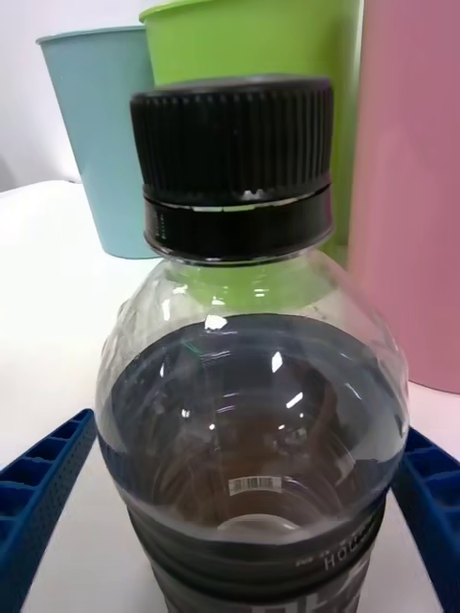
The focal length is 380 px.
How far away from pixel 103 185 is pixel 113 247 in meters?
0.078

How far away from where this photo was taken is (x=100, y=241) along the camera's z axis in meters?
0.482

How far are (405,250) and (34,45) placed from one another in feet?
2.443

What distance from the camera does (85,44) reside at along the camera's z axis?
1.078 feet

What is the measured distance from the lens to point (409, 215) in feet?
0.671

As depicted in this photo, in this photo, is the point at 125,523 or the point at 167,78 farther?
the point at 167,78

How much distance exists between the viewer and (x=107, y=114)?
360mm

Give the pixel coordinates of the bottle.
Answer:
(248, 384)

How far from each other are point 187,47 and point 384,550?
30.4 cm

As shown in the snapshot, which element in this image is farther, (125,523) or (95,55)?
(95,55)

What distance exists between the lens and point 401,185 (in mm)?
202

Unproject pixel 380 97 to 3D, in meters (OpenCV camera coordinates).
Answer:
(0.081, -0.111, 0.195)

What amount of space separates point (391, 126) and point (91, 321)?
28.0cm

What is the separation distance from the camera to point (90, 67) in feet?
1.111

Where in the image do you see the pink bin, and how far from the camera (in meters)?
(411, 192), 0.198 meters

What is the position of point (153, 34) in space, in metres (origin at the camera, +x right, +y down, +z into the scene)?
(-0.050, -0.190, 0.257)

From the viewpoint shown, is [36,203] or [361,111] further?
[36,203]

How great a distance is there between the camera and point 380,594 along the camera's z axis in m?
0.153

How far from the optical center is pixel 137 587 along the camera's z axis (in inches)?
6.37
